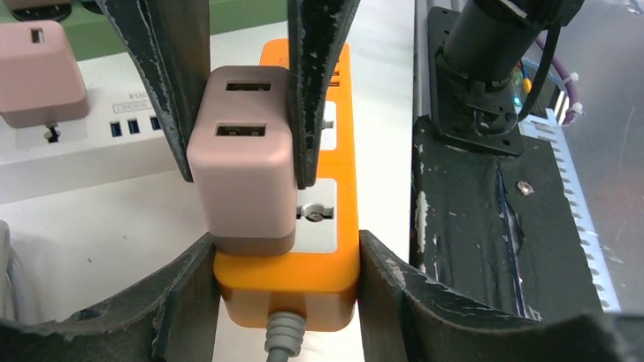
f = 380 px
If this photo were flipped left-to-right, would the plug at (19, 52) appear to the right or left of the orange socket strip?
Options: left | right
right
Which of the plug or the orange socket strip would a ball rolled straight from the camera at constant speed take longer to hit, if aimed at each in turn?
Options: the plug | the orange socket strip
the plug
In which direction, rightward or leftward from the camera, would a sideways sweep of the orange socket strip bring it into contact with the plug?
Options: rightward | leftward
leftward
In a camera coordinate system whose z axis points into the scene, would the plug sit at a lower z than the orange socket strip?
Options: no | yes
no
Sweeping your gaze up the frame from its lower edge, which would you notice first, the orange socket strip or the plug?
Options: the orange socket strip | the plug
the orange socket strip
Pushing a blind up over this picture from the bottom, which disappears first: the plug or the orange socket strip?
Options: the plug | the orange socket strip
the orange socket strip
